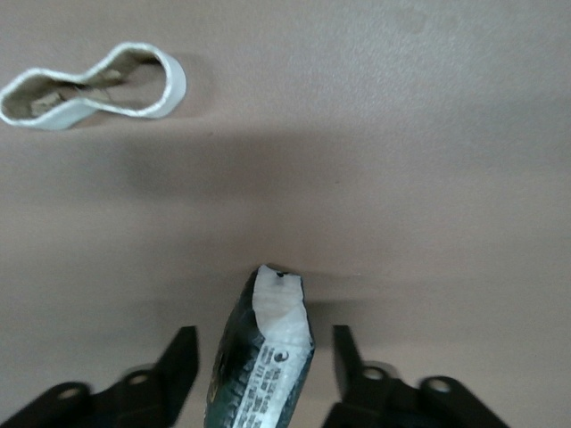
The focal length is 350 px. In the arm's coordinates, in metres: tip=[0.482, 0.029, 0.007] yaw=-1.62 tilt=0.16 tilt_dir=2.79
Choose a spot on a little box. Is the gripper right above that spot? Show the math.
Little box: at (259, 370)
Where the gripper would land: (264, 341)
Offset right in the picture ≈ 0.003 m
Offset up in the picture ≈ 0.017 m, after correcting for the viewing angle (in raw pixels, the point is below the landing spot)
Picture right, in the arm's axes = (cos(yaw), sin(yaw)) = (cos(-1.62), sin(-1.62)) = (-0.049, -0.999)
Picture up, in the arm's axes = (-sin(yaw), cos(yaw)) = (0.999, -0.049)
Move = offset right × picture right + offset up × picture up = 0.003 × (-0.049, -0.999) + 0.017 × (0.999, -0.049) = (0.017, -0.004) m
Target = tip + move = (0.482, 0.029) + (0.017, -0.004) = (0.499, 0.025) m
Distance to move = √(0.017² + (-0.004)²) = 0.017 m
Lined up (within 0.02 m)? 0.017 < 0.02, so yes
